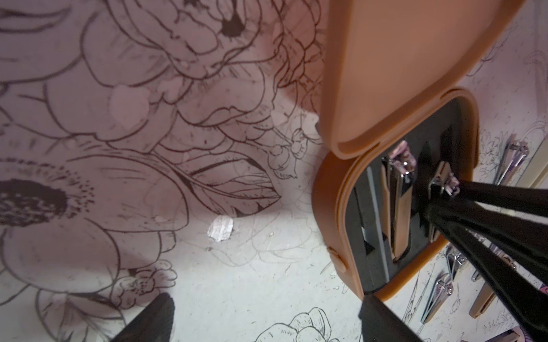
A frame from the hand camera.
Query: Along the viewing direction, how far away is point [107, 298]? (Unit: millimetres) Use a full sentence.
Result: Seen from the camera, point [107, 298] lies at a depth of 89 millimetres.
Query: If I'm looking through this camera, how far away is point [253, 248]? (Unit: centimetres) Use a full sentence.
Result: The camera is separated from point [253, 248] by 11.5 centimetres.
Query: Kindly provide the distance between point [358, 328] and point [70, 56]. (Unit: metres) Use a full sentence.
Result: The straight-line distance between point [358, 328] and point [70, 56] is 0.231 metres.
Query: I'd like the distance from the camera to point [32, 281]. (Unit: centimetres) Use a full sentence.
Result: The z-distance from the camera to point [32, 281] is 7.6 centimetres.
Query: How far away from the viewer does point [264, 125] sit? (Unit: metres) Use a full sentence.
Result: Seen from the camera, point [264, 125] lies at a depth of 0.100 metres.
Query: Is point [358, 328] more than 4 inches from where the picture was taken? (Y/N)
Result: Y
